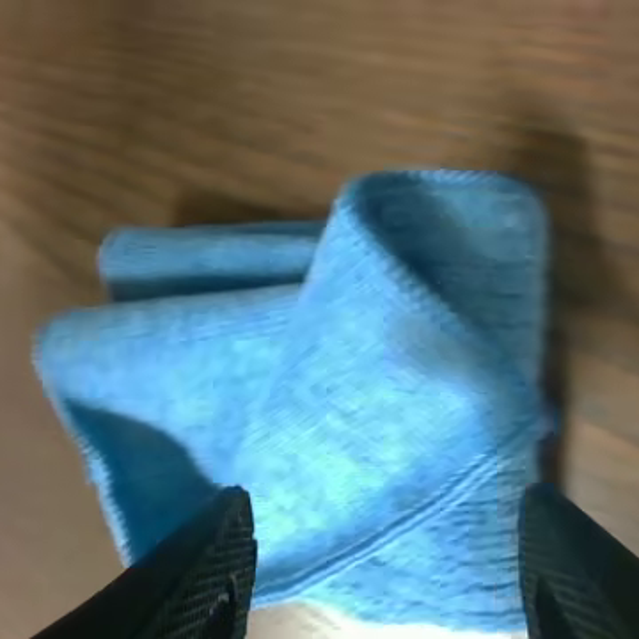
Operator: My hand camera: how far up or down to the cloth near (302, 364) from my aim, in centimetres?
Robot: 0.4 cm up.
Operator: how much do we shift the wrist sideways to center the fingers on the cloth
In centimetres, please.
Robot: 1.8 cm left.
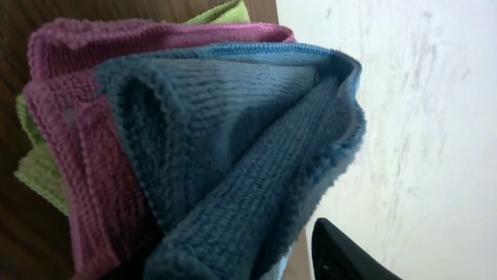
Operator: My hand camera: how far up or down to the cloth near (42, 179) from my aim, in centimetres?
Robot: 1.6 cm up.
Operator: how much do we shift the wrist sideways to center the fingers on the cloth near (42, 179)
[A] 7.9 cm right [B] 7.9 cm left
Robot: B
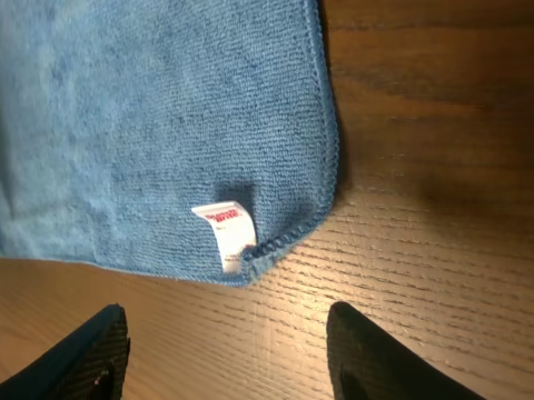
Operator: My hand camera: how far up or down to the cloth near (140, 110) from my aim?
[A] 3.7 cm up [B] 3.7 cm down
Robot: A
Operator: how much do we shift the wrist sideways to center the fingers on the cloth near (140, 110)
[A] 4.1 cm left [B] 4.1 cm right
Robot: A
